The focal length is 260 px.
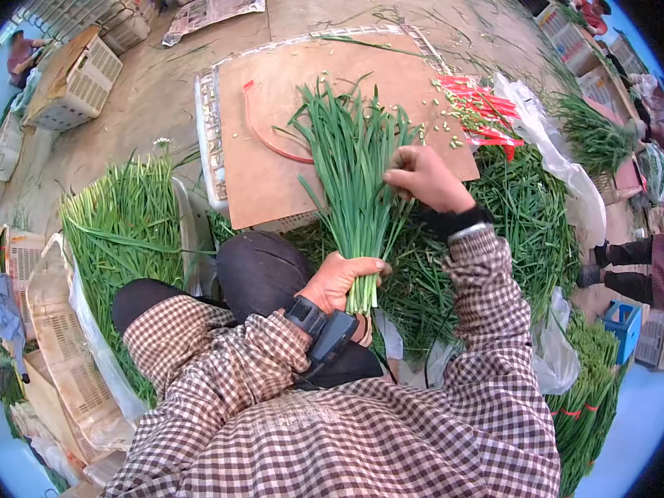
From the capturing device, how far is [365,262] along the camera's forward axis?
335 mm

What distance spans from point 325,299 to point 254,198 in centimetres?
21.2

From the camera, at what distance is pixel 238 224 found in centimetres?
40.4

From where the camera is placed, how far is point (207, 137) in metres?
0.42

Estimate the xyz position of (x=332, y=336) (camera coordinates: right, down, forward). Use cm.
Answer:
(0.2, 10.7, 29.8)

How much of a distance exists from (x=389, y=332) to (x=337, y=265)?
47.7 centimetres

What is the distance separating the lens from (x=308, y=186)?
40.1 cm

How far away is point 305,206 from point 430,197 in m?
0.20

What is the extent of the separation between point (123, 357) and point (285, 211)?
52.2cm

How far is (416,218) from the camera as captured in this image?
2.047ft

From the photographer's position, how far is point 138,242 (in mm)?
425

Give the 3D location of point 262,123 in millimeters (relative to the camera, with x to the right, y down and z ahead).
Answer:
(-122, -229, 411)

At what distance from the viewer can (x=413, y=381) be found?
0.73 m

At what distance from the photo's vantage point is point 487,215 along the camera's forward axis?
0.55 m

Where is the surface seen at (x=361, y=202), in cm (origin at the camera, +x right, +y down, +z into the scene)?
(4.2, -6.7, 36.4)

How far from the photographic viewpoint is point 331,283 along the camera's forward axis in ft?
1.06

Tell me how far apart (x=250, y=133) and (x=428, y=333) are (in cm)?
69.0
